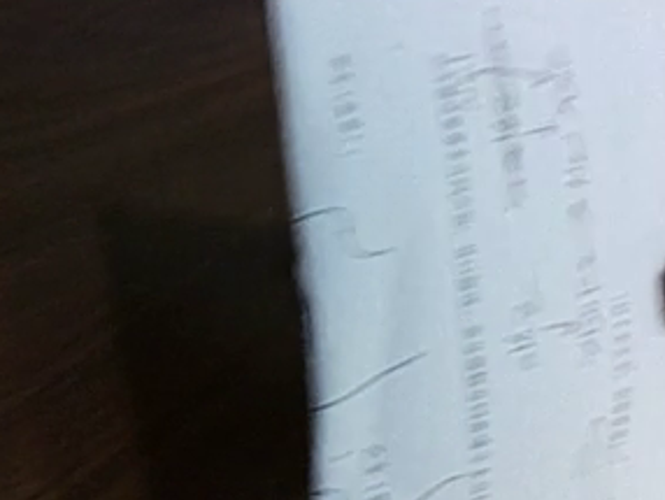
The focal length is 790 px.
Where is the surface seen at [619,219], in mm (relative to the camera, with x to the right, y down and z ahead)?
(75, -7, 197)

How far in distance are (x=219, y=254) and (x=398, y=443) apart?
0.472ft

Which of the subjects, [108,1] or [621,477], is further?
[108,1]

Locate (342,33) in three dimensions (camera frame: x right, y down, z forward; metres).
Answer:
(0.003, -0.048, 0.172)

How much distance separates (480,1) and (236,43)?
18.2cm

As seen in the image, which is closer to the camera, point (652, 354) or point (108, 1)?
point (652, 354)

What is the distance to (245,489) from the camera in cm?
26.6

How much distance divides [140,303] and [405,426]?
12.5cm

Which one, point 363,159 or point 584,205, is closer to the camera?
point 363,159

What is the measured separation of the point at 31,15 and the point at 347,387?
0.197m

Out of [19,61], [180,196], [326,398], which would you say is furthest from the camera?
[180,196]

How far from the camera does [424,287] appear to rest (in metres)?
0.174

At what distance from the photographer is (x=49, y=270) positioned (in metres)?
0.244

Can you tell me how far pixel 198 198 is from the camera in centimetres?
29.9

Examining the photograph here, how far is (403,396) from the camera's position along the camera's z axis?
17.1 cm

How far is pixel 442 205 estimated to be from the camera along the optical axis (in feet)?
0.579

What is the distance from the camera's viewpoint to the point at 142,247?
273mm

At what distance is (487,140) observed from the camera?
0.182 meters

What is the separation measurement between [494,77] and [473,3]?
0.019 meters

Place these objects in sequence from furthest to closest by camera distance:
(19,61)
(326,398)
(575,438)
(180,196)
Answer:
(180,196) > (19,61) > (575,438) > (326,398)

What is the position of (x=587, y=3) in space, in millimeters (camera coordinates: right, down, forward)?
(70, -64, 199)

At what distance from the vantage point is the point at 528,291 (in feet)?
0.606

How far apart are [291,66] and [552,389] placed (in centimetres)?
9.8
